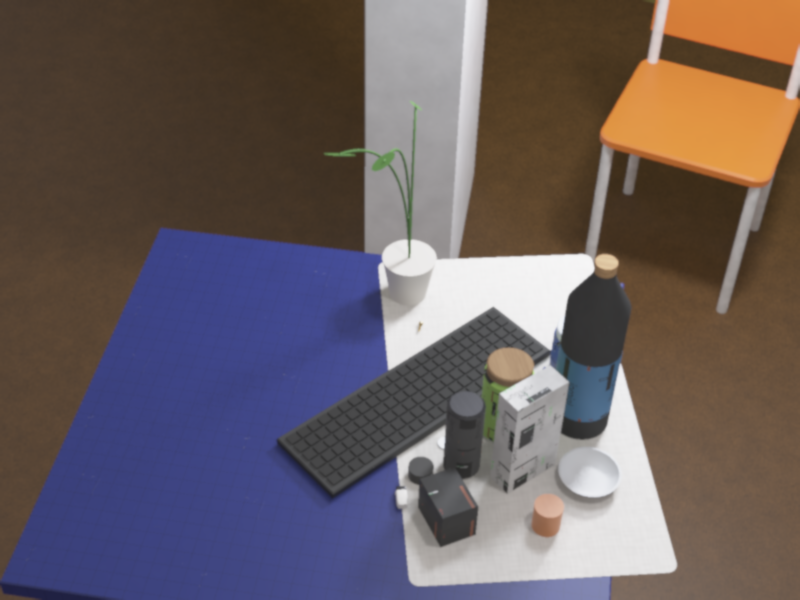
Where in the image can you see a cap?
(419,468)

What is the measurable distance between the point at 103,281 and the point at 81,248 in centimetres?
15.8

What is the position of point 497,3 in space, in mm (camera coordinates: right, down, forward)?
(351, -1067, 4553)

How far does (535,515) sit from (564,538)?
55 millimetres

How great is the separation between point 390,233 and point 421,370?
126.8cm

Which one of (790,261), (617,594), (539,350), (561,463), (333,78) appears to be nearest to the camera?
(561,463)

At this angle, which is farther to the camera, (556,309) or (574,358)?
(556,309)

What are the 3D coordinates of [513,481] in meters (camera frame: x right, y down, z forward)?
(0.158, 0.253, 1.766)

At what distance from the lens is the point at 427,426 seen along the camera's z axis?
1.846 m

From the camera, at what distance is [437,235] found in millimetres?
3139

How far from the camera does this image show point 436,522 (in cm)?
169.4

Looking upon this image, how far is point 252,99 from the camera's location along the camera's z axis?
4.091 meters

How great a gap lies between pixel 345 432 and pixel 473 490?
0.204m

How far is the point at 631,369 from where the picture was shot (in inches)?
128.35

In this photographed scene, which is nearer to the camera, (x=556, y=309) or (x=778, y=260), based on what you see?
(x=556, y=309)

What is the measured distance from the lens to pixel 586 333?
5.595 ft

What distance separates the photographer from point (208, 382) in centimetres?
191.9

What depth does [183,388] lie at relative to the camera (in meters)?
1.909
